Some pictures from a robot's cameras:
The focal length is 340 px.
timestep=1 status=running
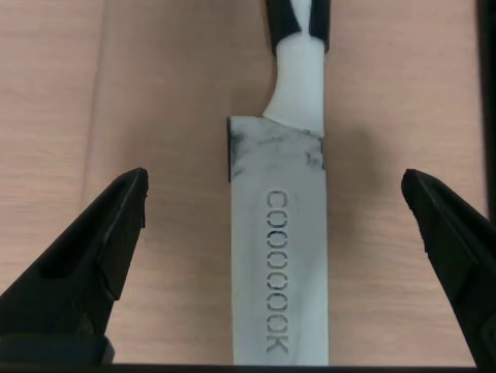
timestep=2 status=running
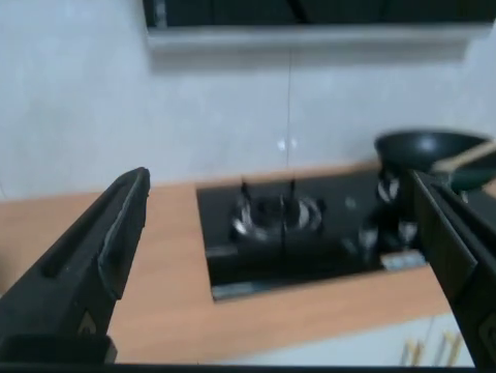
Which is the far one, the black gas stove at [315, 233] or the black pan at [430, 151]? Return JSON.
{"value": "black pan"}
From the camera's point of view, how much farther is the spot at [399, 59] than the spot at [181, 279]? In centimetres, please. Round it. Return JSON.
{"value_cm": 33}
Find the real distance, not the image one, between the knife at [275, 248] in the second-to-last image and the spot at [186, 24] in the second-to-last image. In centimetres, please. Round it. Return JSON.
{"value_cm": 13}
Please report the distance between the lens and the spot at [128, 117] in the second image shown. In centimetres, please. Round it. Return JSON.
{"value_cm": 86}
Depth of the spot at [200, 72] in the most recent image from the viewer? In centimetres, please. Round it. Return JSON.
{"value_cm": 84}
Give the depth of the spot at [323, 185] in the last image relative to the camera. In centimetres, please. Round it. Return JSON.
{"value_cm": 90}
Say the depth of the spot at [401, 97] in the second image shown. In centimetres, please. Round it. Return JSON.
{"value_cm": 99}
